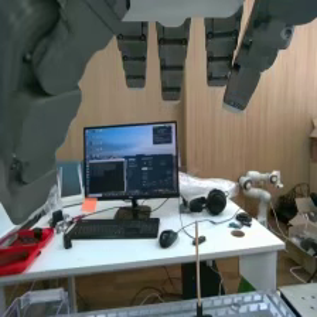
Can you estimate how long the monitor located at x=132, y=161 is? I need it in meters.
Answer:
0.540 meters
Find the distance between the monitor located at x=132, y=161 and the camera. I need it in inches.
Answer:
43.5 inches
